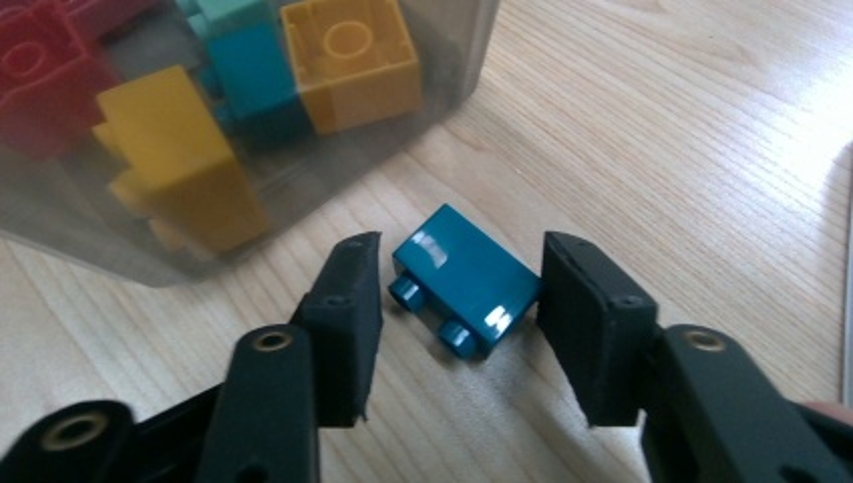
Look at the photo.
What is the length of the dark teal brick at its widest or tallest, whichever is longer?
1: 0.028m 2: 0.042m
1

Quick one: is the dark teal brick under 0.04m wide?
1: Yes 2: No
1

